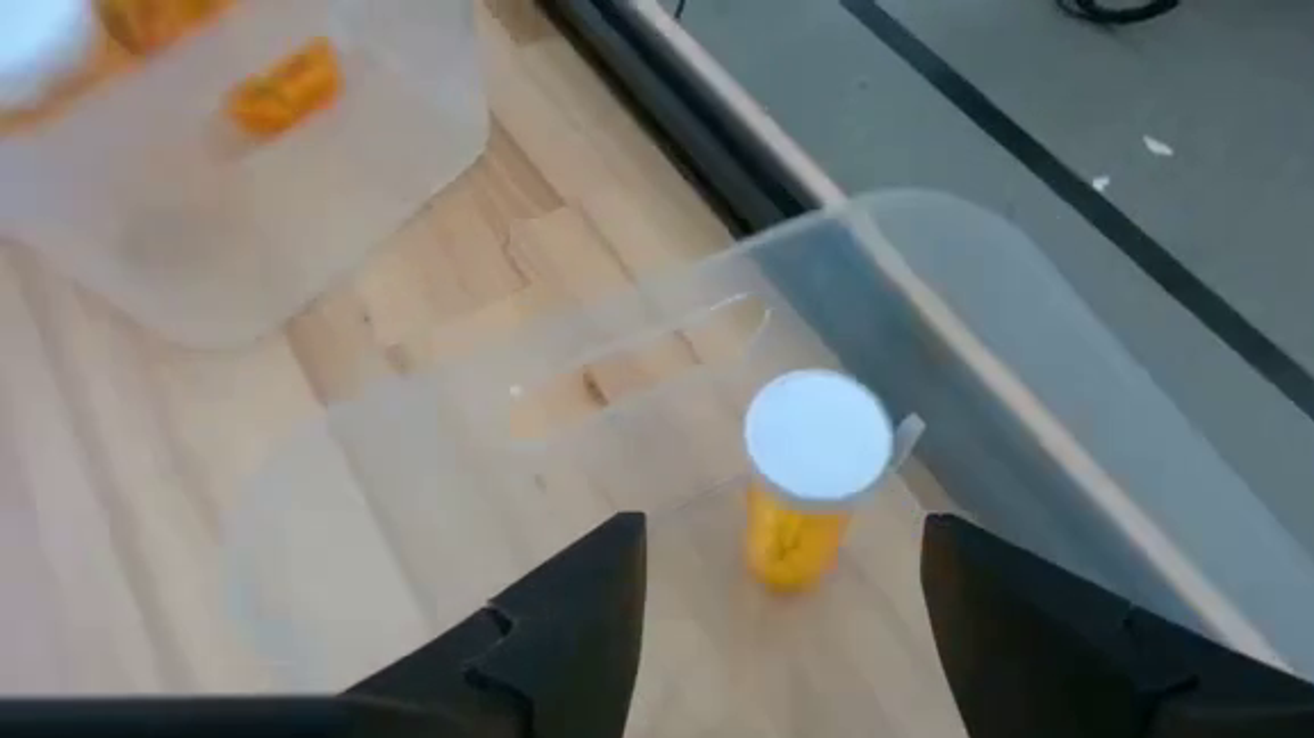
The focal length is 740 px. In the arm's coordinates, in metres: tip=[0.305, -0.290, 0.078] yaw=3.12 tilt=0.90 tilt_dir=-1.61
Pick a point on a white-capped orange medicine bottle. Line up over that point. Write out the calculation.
White-capped orange medicine bottle: pixel (802, 481)
Where the gripper would land: (760, 652)
Offset right in the image ≈ 0.003 m
Offset up in the image ≈ 0.012 m
Image right, in the arm's axes = (cos(yaw), sin(yaw)) = (cos(3.12), sin(3.12)) = (-1.000, 0.022)
Image up, in the arm's axes = (-sin(yaw), cos(yaw)) = (-0.022, -1.000)
Move = offset right × image right + offset up × image up = 0.003 × (-1.000, 0.022) + 0.012 × (-0.022, -1.000) = (-0.003, -0.012) m
Target = tip + move = (0.305, -0.290) + (-0.003, -0.012) = (0.302, -0.302) m
Length of the move = √((-0.003)² + (-0.012)²) = 0.012 m
Lined up before the move (within 0.02 m)? 0.012 < 0.02, so yes
